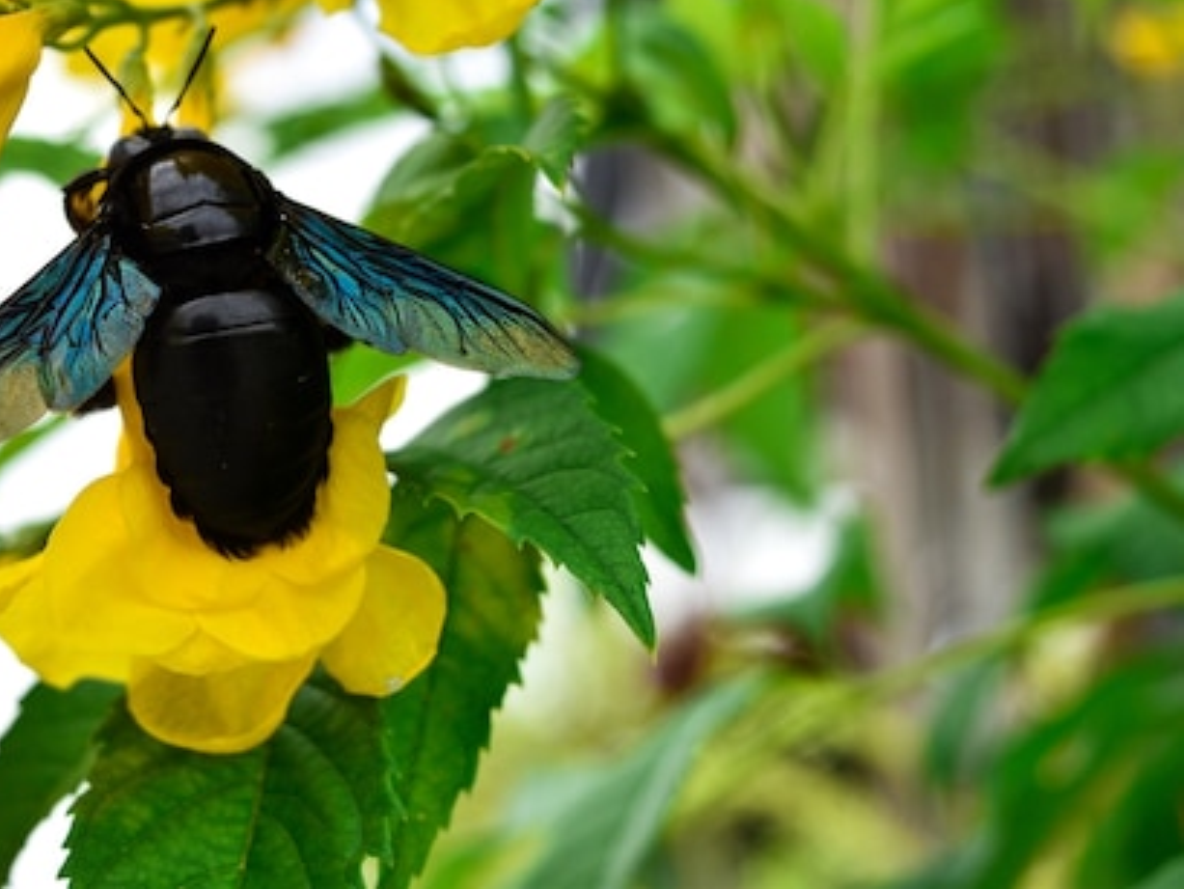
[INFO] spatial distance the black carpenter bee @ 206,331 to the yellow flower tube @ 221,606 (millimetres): 21
